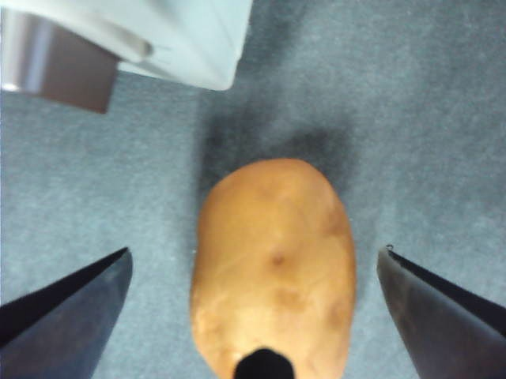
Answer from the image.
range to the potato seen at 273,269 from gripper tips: 1.2in
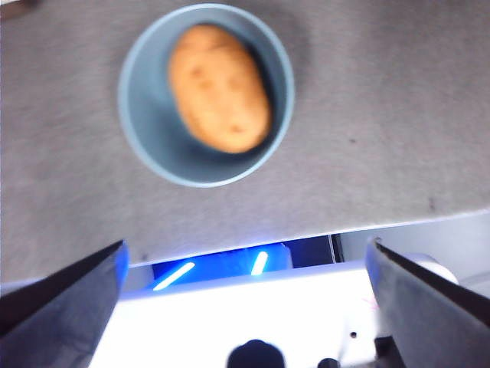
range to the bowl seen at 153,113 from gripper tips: 6.7in
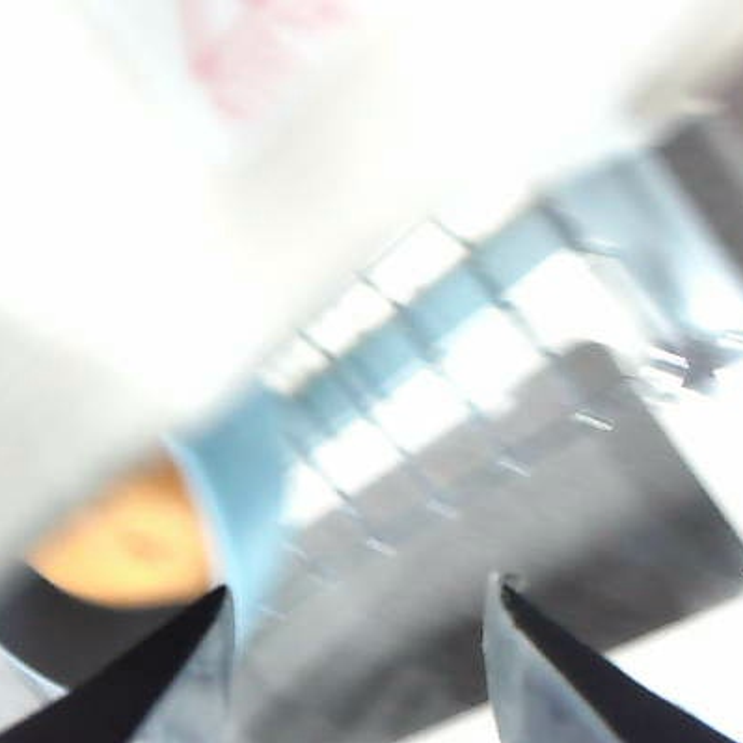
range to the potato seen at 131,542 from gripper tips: 3.1in
